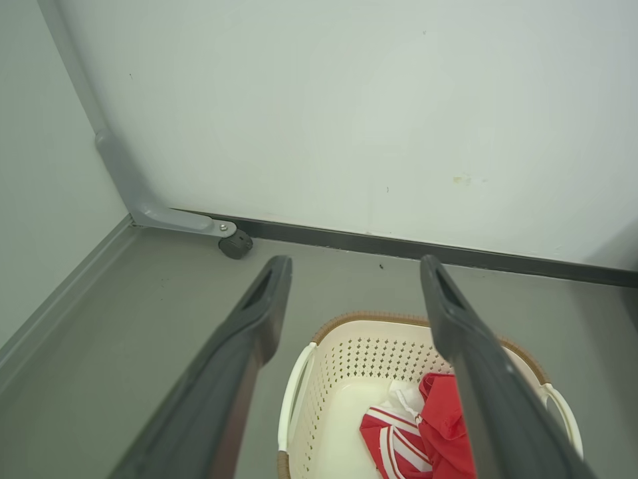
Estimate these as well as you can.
[request] From where this photo was taken, how far away is the surface at [573, 312]? In centimeters, please.
[reply] 59.0 cm
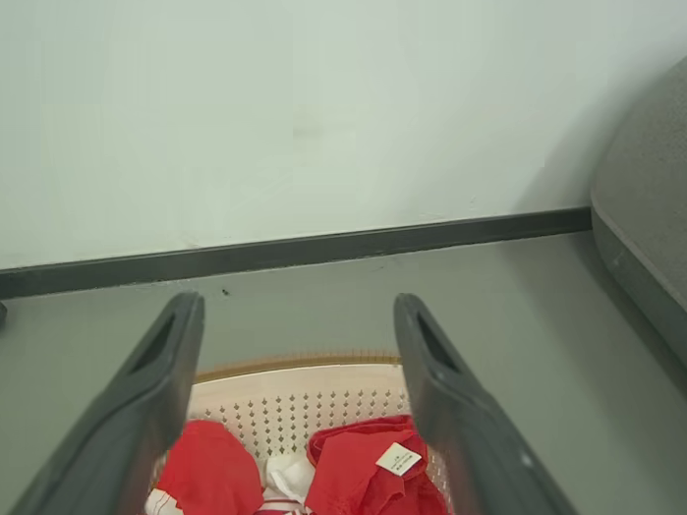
[request] From where this photo was taken, how far away is the surface at [597, 194]? In centimeters, please.
[reply] 65.7 cm
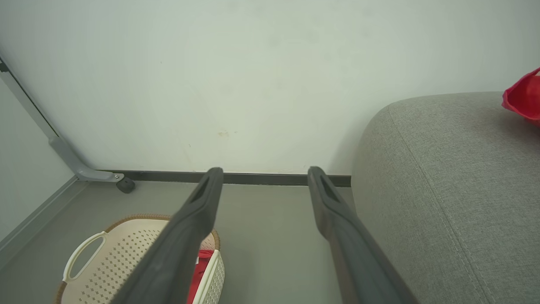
[request] From where this photo was taken, how far away is the surface at [130, 224]? In centimeters, please.
[reply] 52.2 cm
